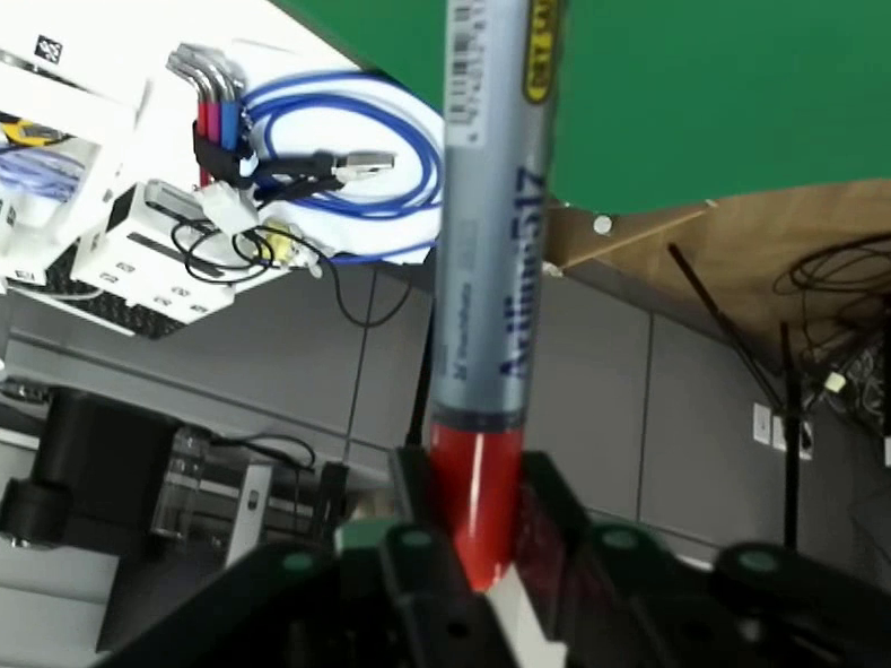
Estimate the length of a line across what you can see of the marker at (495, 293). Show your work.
Physical size: about 1.7 cm
Edge pixels: (438, 291), (537, 296)
Apparent size = sqrt((537 - 438)^2 + (296 - 291)^2) = 99 px
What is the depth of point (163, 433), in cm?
179.3
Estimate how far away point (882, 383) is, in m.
2.264
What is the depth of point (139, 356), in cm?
167.8
